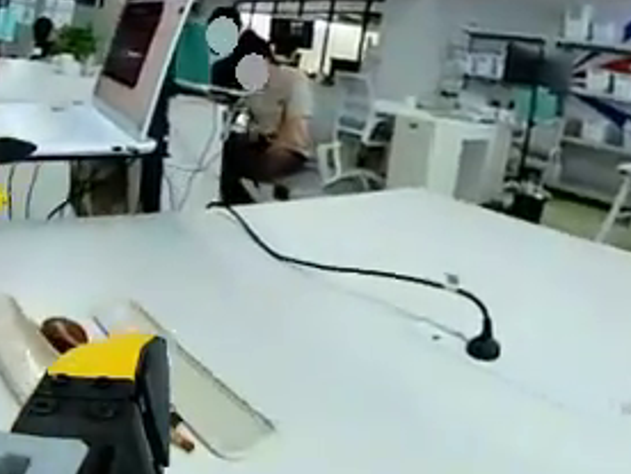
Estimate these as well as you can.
> Tell me how far it is between the point at (515, 49) and the point at (378, 342). Measure in cm.
373 cm
> depth of the point at (515, 49)
Measure in cm.
347 cm
> Is the point at (104, 411) nearer than 4 cm to the camera or not?
no
> What is the distance between the camera and the point at (378, 342)? Measure in cm.
50 cm
